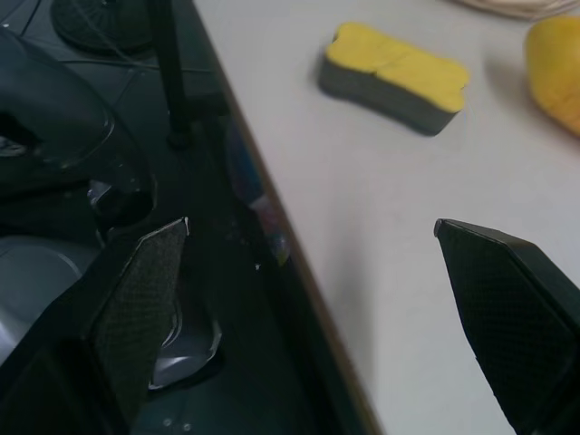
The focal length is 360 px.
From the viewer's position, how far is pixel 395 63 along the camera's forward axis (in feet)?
0.594

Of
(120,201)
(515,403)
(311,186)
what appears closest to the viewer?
(515,403)

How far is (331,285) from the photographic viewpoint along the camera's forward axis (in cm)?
14.9

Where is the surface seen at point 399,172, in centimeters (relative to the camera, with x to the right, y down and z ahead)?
(5.8, -2.3, 18.4)

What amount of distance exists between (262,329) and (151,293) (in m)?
0.778

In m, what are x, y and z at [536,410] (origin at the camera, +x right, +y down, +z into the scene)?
(0.044, 0.034, 0.063)

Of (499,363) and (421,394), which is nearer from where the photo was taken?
(499,363)

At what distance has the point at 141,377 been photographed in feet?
0.229

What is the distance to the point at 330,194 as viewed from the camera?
0.564 feet

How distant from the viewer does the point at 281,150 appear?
183mm

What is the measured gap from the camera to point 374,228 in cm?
16.4

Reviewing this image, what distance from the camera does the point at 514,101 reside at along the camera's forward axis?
218 mm

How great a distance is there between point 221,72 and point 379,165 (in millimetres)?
106

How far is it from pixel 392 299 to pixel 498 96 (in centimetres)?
15.8

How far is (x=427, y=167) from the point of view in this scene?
0.188 metres

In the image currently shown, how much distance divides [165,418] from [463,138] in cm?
77.6

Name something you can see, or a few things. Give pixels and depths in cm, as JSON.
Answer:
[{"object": "mango", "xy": [555, 72], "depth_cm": 18.3}]

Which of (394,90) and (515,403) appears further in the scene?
(394,90)
